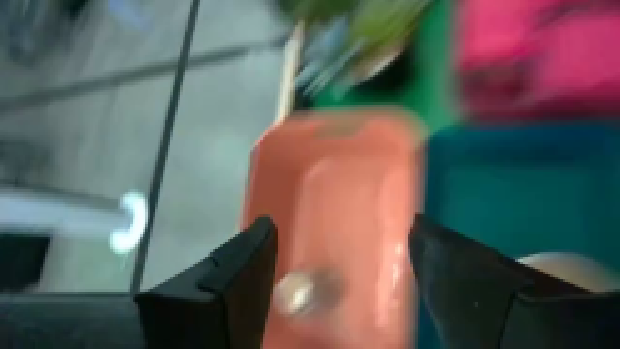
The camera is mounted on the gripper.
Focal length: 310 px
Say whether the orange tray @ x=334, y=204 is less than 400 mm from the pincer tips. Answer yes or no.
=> Yes.
